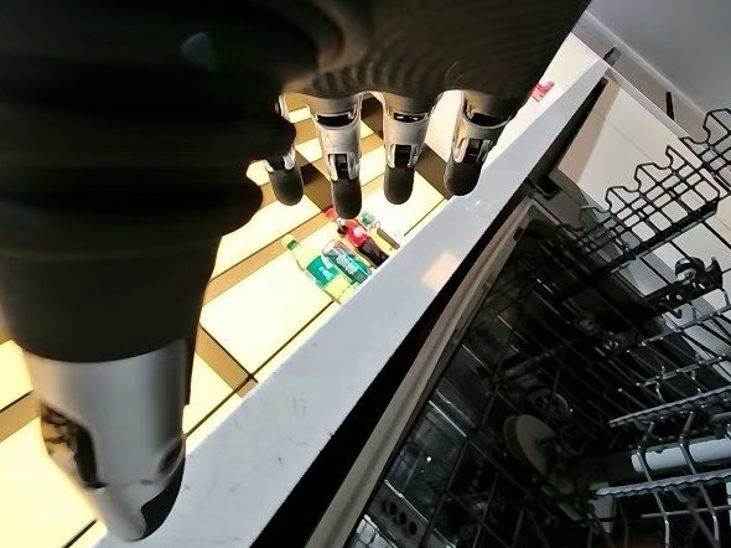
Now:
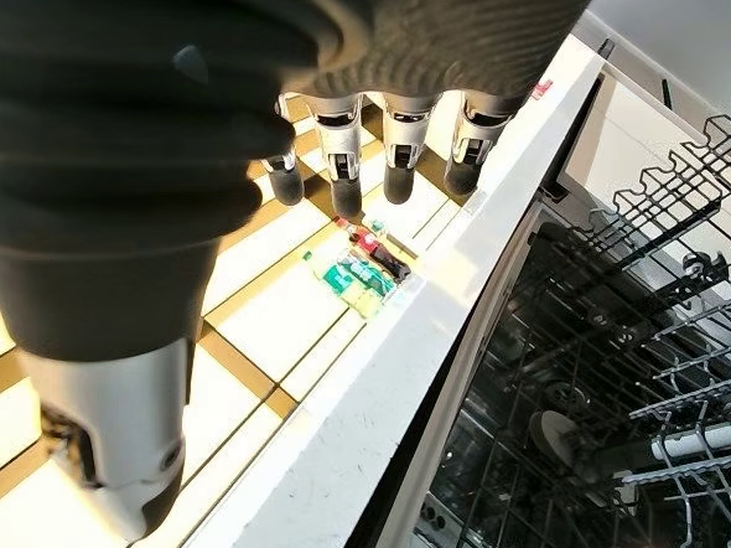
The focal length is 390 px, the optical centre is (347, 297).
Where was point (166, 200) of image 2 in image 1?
on the gripper
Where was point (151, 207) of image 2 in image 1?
on the gripper
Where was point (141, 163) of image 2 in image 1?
on the gripper
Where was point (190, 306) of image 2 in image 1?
on the gripper
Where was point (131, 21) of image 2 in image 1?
on the gripper
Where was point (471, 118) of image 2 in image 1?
on the gripper
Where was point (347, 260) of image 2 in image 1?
[333, 252]
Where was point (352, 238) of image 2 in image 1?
[340, 230]
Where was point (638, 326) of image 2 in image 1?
[626, 334]
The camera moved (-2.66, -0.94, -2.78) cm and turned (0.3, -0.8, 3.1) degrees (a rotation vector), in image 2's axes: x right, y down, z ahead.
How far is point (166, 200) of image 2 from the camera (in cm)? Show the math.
Same point in image 1: it moves with the camera, so can't triangulate
Estimated depth ≈ 6.1 cm
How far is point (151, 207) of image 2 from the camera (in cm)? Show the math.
Same point in image 1: it moves with the camera, so can't triangulate
Estimated depth ≈ 6.0 cm
